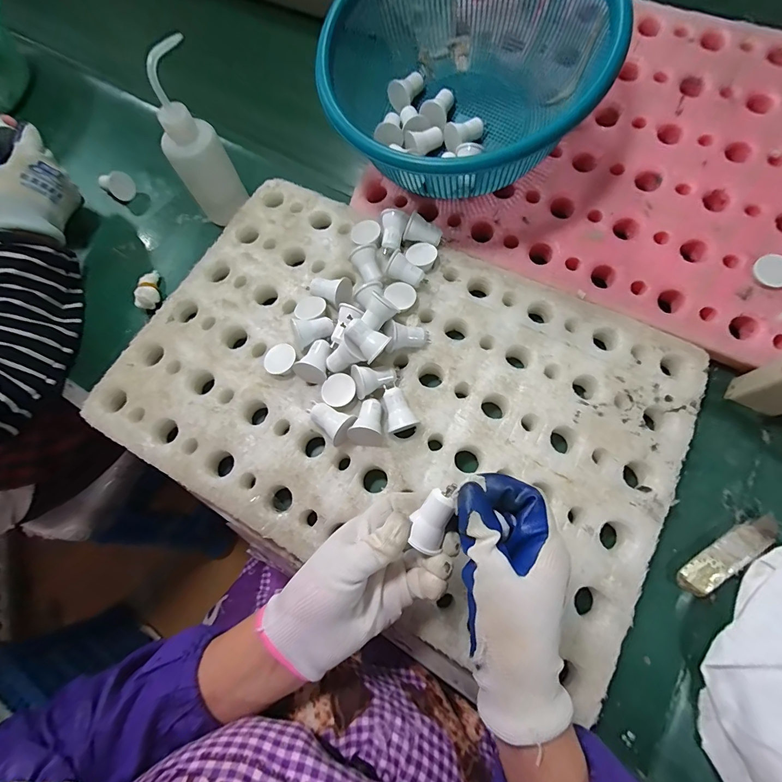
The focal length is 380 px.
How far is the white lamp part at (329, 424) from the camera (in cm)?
36.6
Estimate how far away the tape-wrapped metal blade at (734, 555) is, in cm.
34.8
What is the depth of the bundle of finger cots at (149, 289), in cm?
46.2
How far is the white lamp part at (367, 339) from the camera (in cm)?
36.6
